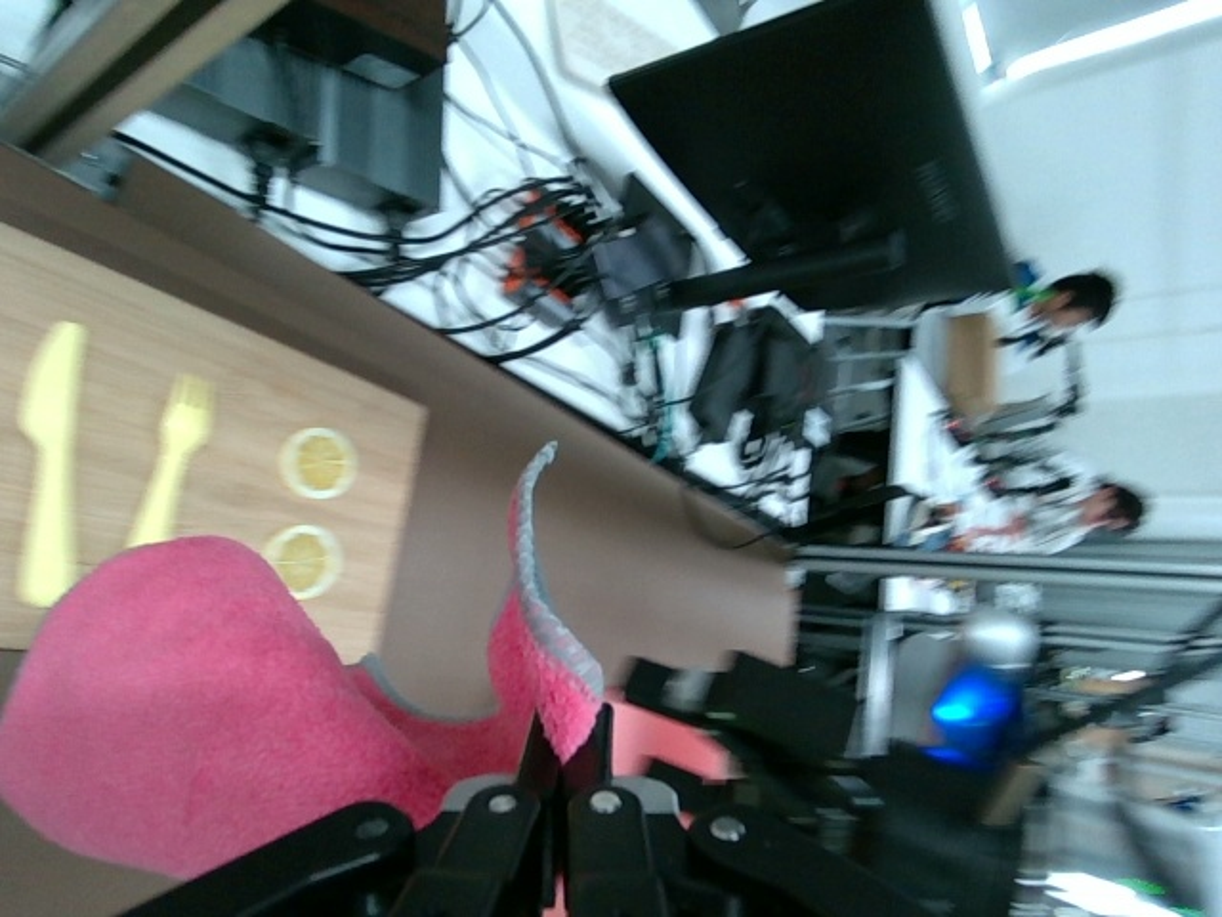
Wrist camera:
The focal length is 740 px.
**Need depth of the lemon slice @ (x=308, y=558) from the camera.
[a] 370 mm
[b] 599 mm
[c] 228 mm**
b

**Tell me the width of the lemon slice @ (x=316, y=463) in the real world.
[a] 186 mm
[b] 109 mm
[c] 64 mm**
c

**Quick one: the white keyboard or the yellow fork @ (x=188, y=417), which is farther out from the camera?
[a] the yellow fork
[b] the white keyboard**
b

